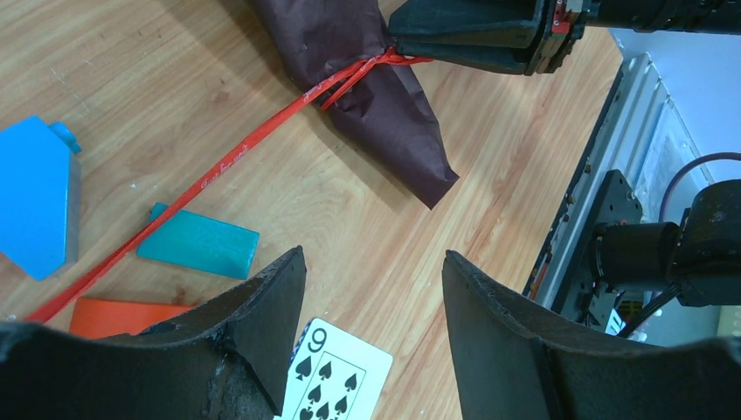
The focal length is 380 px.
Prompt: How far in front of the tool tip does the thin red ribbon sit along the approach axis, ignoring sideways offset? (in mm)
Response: 114

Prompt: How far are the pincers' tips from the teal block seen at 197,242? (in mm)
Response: 88

